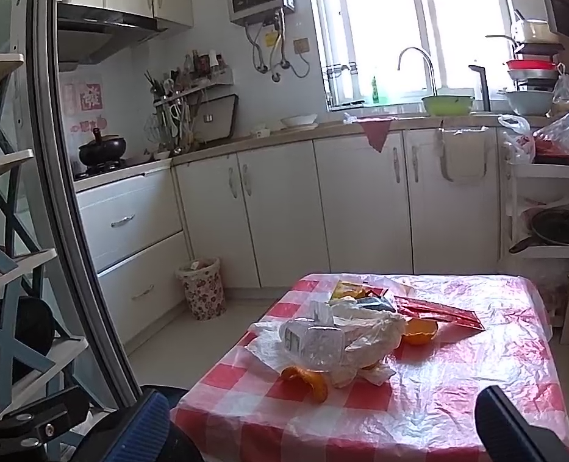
Ranking the spot at pixel (x=313, y=286) and the spot at pixel (x=427, y=76) by distance from the camera, which comes out farther?
The spot at pixel (x=427, y=76)

Checking: how far is the spot at pixel (x=89, y=243) from my camera right now (mm)?
About 1376 millimeters

Which is nearest the camera out of the spot at pixel (x=258, y=372) and the spot at pixel (x=553, y=214)?
The spot at pixel (x=258, y=372)

Give the 3D distance separating the spot at pixel (x=89, y=243) and the spot at pixel (x=427, y=195). Report lengths in mm.
About 1374 millimeters

Could you tell me how far apart the spot at pixel (x=553, y=214) and the spot at pixel (x=313, y=286) really are (mm)?
About 1009 millimeters

Looking at this photo, what's the depth of the spot at pixel (x=515, y=306) (mm)?
About 571 millimeters

Does the gap between the lens and the spot at pixel (x=427, y=195) exceed 3000 millimeters?
No

